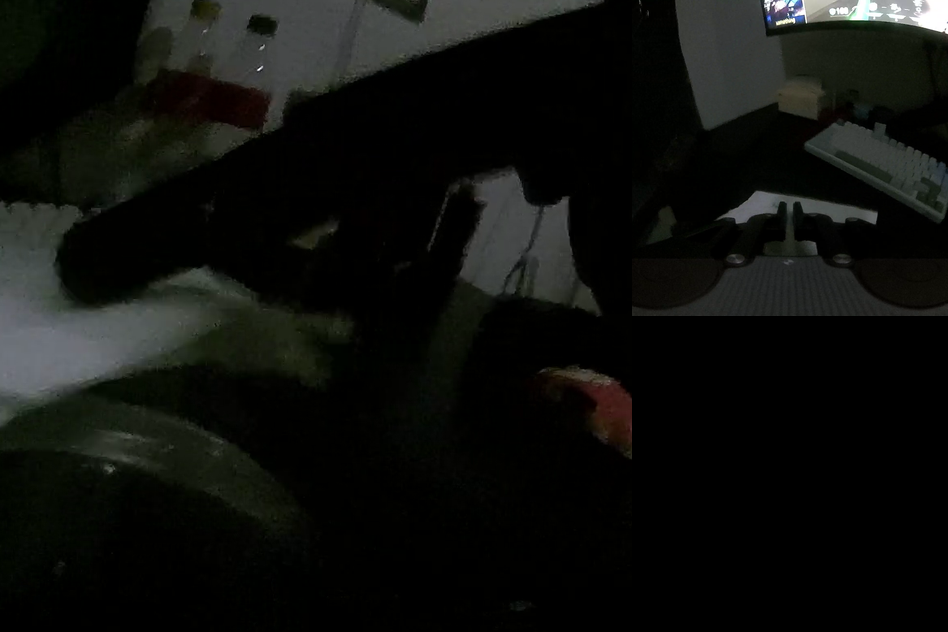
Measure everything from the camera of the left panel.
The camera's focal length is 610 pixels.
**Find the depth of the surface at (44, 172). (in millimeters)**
523 millimetres

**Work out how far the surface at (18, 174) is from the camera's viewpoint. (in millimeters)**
503 millimetres

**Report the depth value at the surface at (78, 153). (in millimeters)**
539 millimetres

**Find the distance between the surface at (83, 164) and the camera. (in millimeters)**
549 millimetres

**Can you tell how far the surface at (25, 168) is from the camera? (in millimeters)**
508 millimetres

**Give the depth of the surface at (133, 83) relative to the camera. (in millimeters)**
549 millimetres

